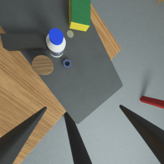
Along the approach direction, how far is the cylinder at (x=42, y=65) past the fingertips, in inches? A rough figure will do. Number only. 4
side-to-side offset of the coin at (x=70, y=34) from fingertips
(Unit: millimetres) left by 40
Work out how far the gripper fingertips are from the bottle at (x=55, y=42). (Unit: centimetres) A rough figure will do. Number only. 14
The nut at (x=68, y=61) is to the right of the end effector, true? Nope
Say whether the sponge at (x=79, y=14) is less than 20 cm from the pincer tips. Nope
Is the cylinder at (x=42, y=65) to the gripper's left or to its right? left
